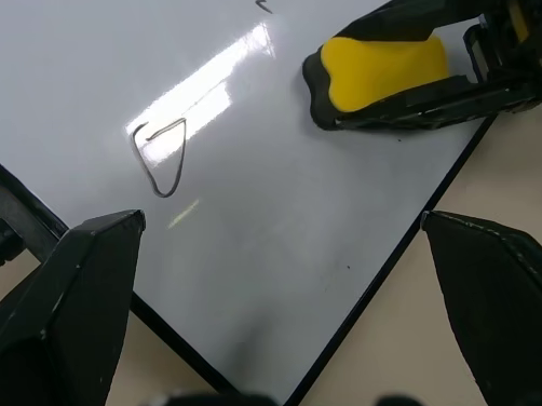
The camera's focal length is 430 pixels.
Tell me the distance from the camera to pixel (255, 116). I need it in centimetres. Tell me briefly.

About 18 cm.

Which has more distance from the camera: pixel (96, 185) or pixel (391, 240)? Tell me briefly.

Pixel (391, 240).

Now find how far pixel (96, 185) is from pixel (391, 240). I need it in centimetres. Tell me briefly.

Around 13 cm, point to point.

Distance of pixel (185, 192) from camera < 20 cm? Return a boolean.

true

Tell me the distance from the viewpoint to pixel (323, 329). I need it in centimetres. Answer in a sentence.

It's 18 cm away.

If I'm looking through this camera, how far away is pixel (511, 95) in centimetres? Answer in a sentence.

I'd say 18 cm.

